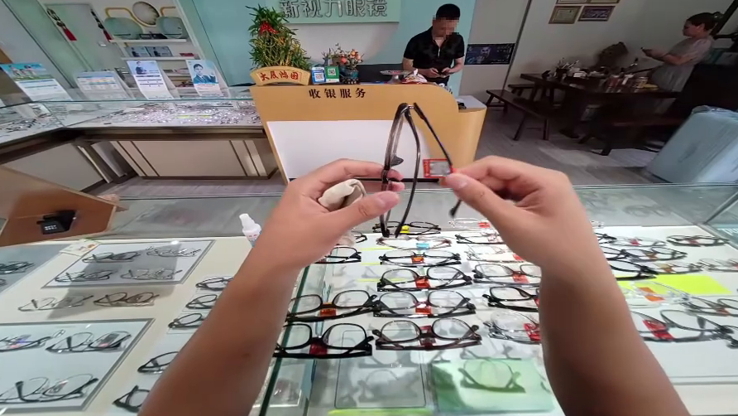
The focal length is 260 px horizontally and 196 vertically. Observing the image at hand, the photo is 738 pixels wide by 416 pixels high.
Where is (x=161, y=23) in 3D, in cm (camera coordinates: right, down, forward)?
(-180.3, -209.9, 201.2)

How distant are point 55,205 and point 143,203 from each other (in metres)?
0.401

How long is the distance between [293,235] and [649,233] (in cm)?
109.4

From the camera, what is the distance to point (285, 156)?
1.768m

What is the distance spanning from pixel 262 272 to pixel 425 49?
2296 millimetres

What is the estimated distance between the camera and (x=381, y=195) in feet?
0.666

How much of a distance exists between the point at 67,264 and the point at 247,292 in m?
0.996

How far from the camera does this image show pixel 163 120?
1.881 meters

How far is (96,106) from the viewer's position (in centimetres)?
227.4

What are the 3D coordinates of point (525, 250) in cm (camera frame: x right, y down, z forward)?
(11.2, 3.9, 19.2)

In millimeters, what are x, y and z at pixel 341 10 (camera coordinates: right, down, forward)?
(-241, -2224, 1900)

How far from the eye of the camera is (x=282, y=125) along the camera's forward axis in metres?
1.565

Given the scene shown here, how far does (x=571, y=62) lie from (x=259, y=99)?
3.630 metres

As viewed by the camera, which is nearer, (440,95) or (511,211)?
(511,211)

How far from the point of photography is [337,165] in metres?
0.214

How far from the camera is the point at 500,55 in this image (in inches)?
135.33

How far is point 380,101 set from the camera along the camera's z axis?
1.420 m

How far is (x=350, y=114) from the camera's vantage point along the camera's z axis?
1509 mm

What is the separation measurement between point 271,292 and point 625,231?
3.420 feet
